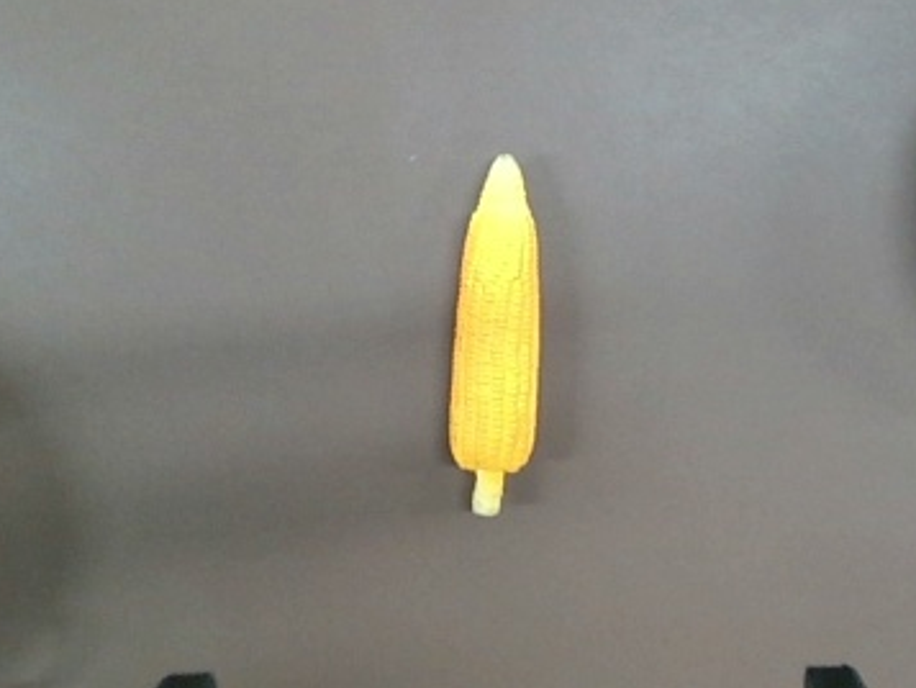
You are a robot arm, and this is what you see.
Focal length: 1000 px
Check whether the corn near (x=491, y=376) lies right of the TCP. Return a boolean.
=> false
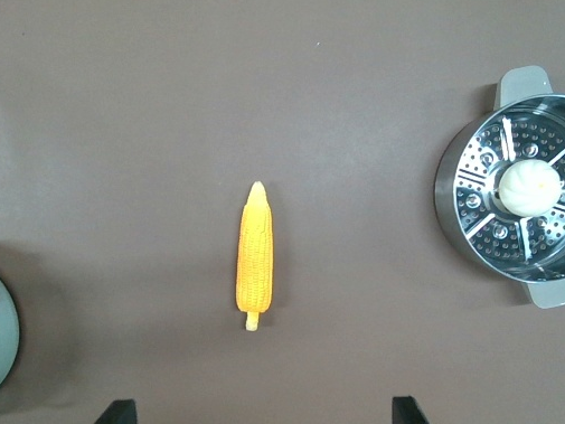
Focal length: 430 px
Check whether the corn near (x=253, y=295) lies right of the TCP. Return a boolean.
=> false
